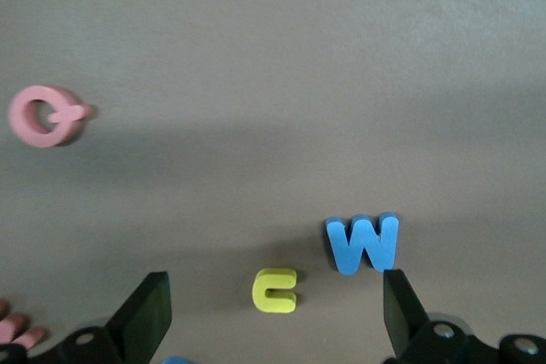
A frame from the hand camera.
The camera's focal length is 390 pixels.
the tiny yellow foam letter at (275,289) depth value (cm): 22
